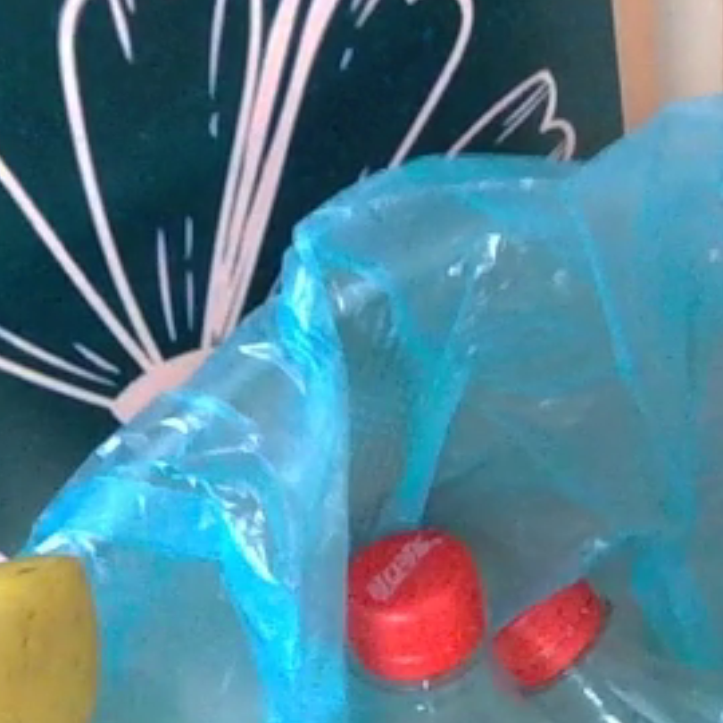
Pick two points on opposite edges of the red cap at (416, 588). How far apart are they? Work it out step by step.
Physical size ≈ 2.9 cm
Endpoints: (416, 531), (416, 681)
Size in the image = 681 − 531 = 150 px
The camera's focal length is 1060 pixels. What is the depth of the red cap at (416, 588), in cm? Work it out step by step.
Distance = focal length × physical size / size in the image = 1060 × 2.9 / 150 = 20.5 cm
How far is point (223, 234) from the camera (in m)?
0.211
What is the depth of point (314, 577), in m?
0.189
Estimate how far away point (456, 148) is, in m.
0.231
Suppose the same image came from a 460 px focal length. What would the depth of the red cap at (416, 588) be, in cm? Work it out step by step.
Distance = focal length × physical size / size in the image = 460 × 2.9 / 150 = 8.9 cm
